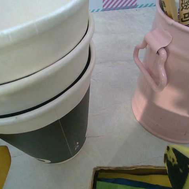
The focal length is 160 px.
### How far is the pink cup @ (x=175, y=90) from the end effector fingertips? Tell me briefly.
Estimated at 0.078 metres.

